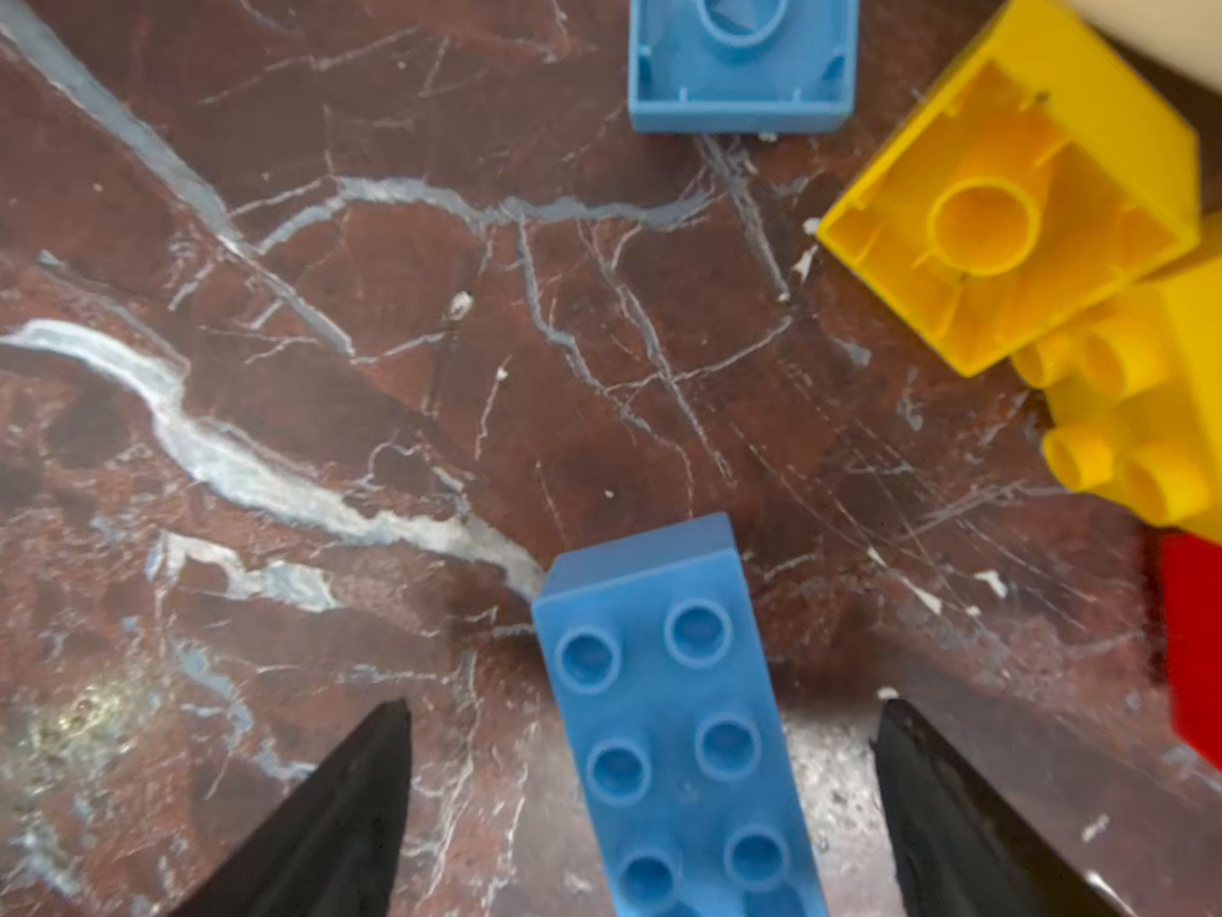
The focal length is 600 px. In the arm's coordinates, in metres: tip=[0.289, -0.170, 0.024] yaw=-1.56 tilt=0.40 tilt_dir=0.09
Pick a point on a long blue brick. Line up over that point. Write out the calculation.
Long blue brick: at (677, 726)
Where the gripper would land: (638, 735)
Offset right in the image: about 0.006 m
Offset up in the image: about 0.007 m
Image right, in the arm's axes = (cos(yaw), sin(yaw)) = (cos(-1.56), sin(-1.56)) = (0.011, -1.000)
Image up, in the arm's axes = (-sin(yaw), cos(yaw)) = (1.000, 0.011)
Move = offset right * image right + offset up * image up = 0.006 * (0.011, -1.000) + 0.007 * (1.000, 0.011) = (0.007, -0.006) m
New position = tip + move = (0.289, -0.170) + (0.007, -0.006) = (0.296, -0.176) m
Distance to move = sqrt(0.007^2 + (-0.006)^2) = 0.009 m
Already lined up (within 0.02 m)? 0.009 < 0.02, so yes
